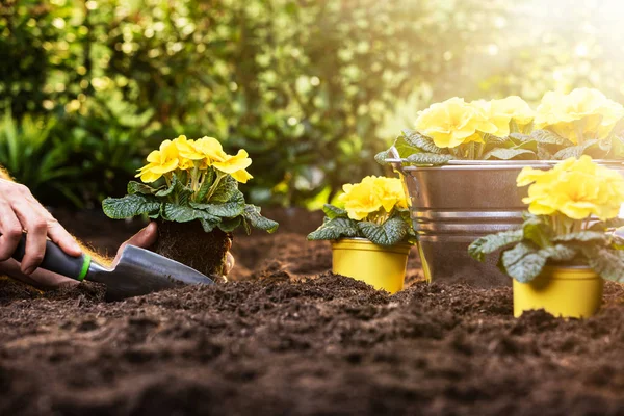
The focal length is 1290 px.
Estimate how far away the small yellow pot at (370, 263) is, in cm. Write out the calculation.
Edges: (331, 261), (406, 269)
Real size ≈ 8.2 cm
Size in the image = √((406 − 331)² + (269 − 261)²) = 75 px
Distance from the camera = focal length × real size / size in the image = 1290 × 8.2 / 75 = 141.0 cm
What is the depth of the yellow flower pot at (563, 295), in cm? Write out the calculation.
Edges: (512, 291), (602, 293)
Real size ≈ 8.2 cm
Size in the image = √((602 − 512)² + (293 − 291)²) = 90 px
Distance from the camera = focal length × real size / size in the image = 1290 × 8.2 / 90 = 117.5 cm
